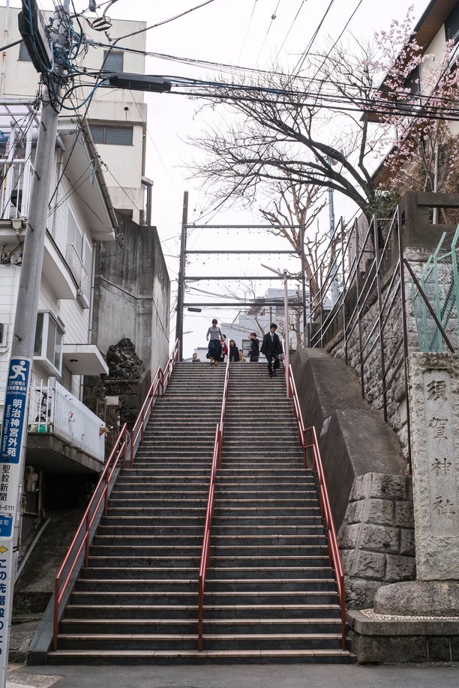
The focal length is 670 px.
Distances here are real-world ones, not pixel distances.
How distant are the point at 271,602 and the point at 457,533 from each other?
9.04ft

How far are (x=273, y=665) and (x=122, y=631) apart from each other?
210cm

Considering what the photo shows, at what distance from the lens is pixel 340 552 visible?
32.5 ft

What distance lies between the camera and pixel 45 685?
674 centimetres

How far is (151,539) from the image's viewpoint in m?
10.9

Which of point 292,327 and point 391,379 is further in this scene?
point 292,327

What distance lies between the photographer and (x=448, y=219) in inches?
616

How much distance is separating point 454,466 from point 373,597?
2032 millimetres

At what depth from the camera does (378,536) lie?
8924 mm

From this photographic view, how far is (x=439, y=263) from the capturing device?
1181 cm

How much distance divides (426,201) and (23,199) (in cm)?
733

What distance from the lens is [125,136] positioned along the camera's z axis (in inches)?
1137

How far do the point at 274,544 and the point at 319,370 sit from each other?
5.11m

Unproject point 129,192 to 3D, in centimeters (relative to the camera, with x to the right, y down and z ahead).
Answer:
(-417, -630, 2806)

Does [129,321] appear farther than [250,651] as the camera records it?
Yes

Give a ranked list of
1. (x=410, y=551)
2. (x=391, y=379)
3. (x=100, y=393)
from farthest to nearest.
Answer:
(x=100, y=393)
(x=391, y=379)
(x=410, y=551)

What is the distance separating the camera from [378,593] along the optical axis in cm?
809

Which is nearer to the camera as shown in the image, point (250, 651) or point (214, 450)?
point (250, 651)

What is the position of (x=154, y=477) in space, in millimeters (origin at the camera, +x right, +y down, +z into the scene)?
(-1433, 2572, 12822)

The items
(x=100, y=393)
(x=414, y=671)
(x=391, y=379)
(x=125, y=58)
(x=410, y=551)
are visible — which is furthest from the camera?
(x=125, y=58)

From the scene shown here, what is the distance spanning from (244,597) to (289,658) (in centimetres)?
141

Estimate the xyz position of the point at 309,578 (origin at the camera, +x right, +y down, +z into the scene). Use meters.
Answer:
(1.18, 3.45, 9.77)

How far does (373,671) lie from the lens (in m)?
7.15
